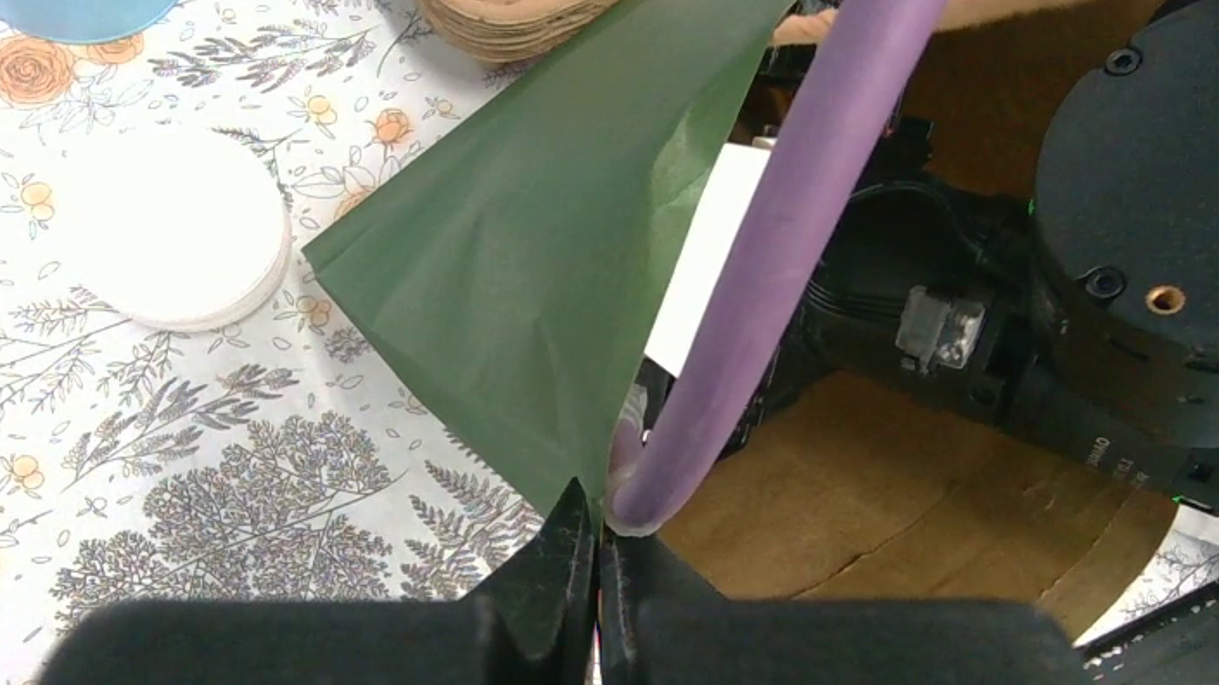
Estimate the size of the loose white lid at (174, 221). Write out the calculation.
True size ≈ 9.2 cm
Edge pixels: (174, 130), (174, 331)
Size in the image = 331 − 130 = 201 px
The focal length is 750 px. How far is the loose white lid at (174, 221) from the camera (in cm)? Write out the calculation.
Distance = focal length × true size ÷ size in the image = 750 × 9.2 ÷ 201 = 34.3 cm
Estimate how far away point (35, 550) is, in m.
0.328
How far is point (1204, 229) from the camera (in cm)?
10.0
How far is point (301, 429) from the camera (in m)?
0.356
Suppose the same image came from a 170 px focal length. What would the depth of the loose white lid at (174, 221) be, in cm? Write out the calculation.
Distance = focal length × true size ÷ size in the image = 170 × 9.2 ÷ 201 = 7.8 cm
